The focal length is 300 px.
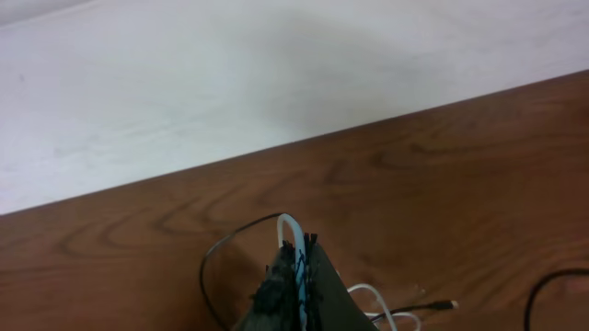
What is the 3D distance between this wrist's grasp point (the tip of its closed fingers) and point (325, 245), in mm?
423

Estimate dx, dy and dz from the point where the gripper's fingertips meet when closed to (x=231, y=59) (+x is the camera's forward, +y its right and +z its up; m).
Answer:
(0.301, -0.080, 0.174)

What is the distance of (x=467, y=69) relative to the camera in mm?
505

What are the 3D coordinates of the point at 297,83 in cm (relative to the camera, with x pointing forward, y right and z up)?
(45.7, 0.9, 12.4)

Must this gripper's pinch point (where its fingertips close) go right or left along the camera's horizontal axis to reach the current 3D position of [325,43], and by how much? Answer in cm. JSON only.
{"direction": "right", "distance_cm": 4.6}

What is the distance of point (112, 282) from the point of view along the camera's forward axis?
1.723ft

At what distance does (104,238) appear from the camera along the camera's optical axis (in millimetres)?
566

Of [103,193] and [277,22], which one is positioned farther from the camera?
[103,193]

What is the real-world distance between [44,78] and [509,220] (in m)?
0.693

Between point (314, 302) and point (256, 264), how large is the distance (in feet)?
1.529

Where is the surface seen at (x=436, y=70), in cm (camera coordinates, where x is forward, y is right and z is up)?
(49.1, 24.0, 15.6)

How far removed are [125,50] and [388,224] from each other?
1.503 feet

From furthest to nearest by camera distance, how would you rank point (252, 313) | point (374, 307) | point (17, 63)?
1. point (374, 307)
2. point (17, 63)
3. point (252, 313)

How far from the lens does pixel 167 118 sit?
466 mm

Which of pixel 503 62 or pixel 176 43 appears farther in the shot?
pixel 503 62

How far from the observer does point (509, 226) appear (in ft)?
1.546

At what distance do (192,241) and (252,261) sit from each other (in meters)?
0.119

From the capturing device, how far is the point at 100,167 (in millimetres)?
544

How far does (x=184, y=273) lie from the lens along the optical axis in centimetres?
51.4

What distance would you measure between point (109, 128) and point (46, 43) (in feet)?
0.500

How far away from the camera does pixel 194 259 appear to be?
523 mm

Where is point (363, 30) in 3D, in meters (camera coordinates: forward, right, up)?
(0.397, 0.096, 0.178)

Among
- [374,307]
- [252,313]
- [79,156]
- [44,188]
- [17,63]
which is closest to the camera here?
[252,313]

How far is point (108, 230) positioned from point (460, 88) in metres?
0.719

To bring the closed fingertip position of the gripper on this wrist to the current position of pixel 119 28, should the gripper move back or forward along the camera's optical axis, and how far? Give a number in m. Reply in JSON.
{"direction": "forward", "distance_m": 0.239}

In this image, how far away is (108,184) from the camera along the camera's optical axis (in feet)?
1.964

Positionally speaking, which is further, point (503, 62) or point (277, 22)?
point (503, 62)
